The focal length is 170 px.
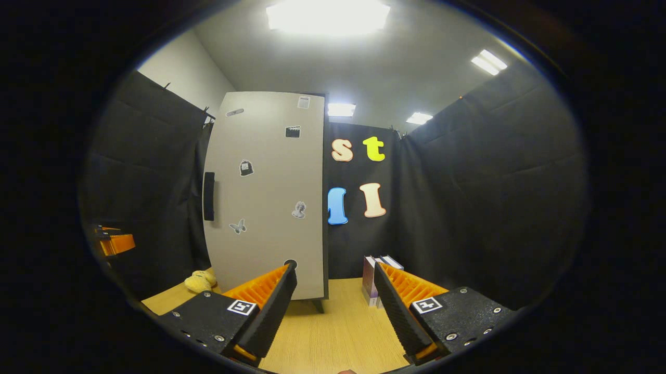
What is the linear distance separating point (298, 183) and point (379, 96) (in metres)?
2.75

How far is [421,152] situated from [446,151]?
0.28 m

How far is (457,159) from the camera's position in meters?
0.77

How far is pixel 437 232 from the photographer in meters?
0.84

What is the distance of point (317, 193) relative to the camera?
473 mm

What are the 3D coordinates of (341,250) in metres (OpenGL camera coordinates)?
(0.050, -0.464, -1.090)

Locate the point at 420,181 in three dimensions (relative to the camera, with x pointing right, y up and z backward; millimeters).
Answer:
(634, 79, -1111)

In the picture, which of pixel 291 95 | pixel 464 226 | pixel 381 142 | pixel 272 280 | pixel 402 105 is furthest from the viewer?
pixel 402 105

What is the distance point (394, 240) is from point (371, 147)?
91.8cm

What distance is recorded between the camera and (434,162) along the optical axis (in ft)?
3.20

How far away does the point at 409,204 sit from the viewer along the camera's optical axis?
1.14 meters

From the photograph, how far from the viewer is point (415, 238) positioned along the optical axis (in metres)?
1.00

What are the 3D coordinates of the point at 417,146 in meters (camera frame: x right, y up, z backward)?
(0.676, 0.406, -1.188)

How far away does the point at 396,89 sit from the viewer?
207.4 centimetres

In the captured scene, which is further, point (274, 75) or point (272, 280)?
point (274, 75)

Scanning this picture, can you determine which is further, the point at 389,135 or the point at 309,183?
the point at 389,135

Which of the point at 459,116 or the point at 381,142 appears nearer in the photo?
the point at 459,116

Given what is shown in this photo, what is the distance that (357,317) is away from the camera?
42.4 centimetres

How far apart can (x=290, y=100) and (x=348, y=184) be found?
2.945ft

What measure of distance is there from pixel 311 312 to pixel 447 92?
3.39 meters

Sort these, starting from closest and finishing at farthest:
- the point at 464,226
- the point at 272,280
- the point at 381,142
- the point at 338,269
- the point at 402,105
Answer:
the point at 272,280 < the point at 464,226 < the point at 338,269 < the point at 381,142 < the point at 402,105

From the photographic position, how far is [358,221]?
1.17m

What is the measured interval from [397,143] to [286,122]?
130.9 centimetres
